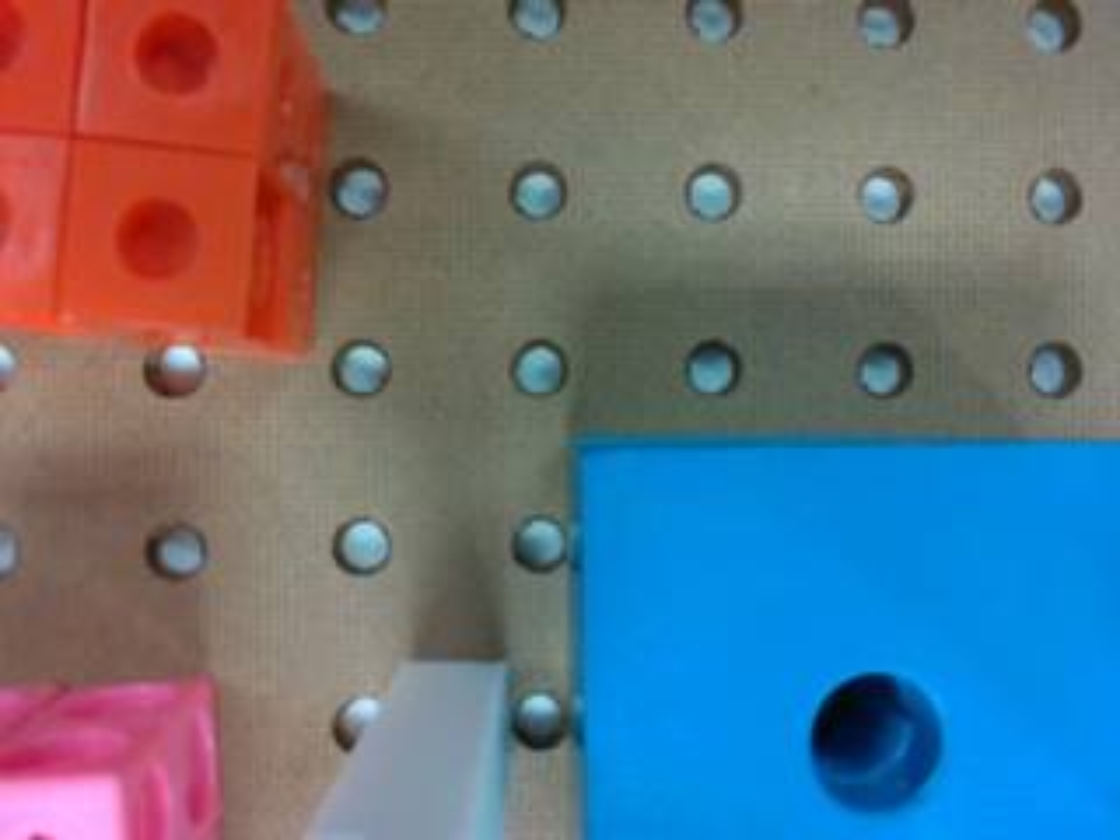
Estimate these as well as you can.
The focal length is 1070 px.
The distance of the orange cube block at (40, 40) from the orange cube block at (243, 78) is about 0.02 metres.
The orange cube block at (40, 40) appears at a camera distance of 0.11 metres.
